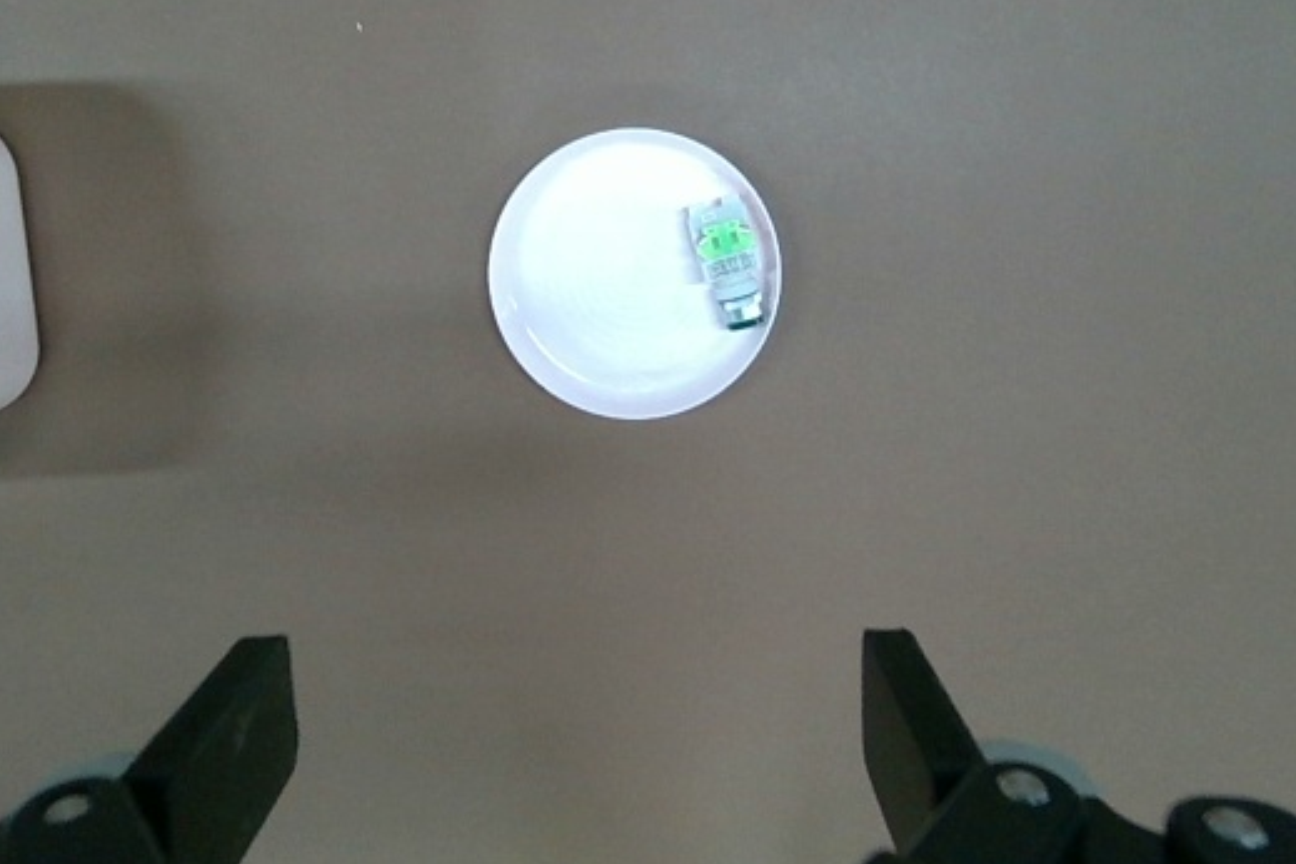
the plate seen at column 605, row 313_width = 18.3 centimetres
